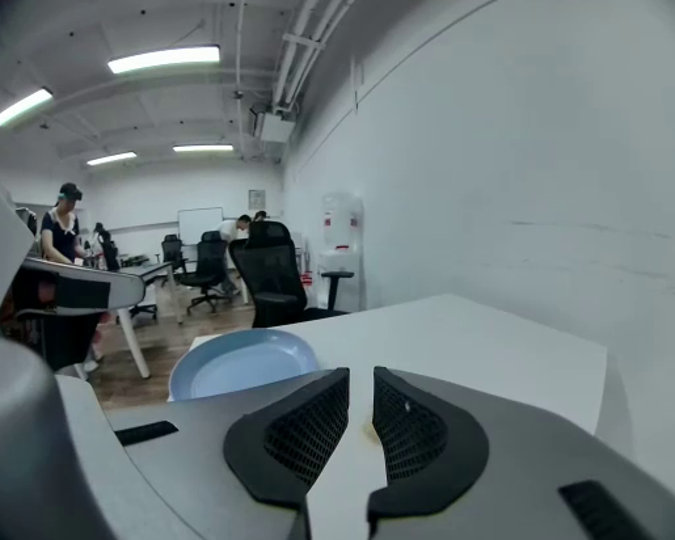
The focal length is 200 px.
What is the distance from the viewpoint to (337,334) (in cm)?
46.7

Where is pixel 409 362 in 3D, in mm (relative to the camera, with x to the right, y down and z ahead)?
(137, 180, 346)

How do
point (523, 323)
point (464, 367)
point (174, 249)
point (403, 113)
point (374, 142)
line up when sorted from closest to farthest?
point (464, 367) → point (523, 323) → point (403, 113) → point (374, 142) → point (174, 249)

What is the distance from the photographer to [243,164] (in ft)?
14.729

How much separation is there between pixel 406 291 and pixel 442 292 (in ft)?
0.834

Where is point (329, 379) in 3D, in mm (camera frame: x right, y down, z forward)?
(-5, 56, 94)

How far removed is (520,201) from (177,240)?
5.374 m

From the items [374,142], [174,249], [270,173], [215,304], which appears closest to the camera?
[374,142]

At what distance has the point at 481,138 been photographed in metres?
0.580

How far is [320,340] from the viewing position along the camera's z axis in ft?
1.462

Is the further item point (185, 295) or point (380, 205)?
point (185, 295)

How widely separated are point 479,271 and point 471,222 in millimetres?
207

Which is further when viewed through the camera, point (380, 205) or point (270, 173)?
point (270, 173)

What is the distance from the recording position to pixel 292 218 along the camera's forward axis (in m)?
3.883

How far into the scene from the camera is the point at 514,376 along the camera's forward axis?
253 millimetres

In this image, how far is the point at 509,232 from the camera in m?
0.550

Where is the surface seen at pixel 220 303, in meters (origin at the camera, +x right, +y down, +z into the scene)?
(-1.728, 0.484, 2.726)

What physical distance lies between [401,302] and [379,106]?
134.8cm

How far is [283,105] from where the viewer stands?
222.2 cm

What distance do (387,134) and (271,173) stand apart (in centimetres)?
452.8

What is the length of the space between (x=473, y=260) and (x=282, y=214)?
4961 mm

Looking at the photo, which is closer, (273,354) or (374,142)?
(273,354)

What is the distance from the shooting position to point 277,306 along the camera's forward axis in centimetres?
84.9
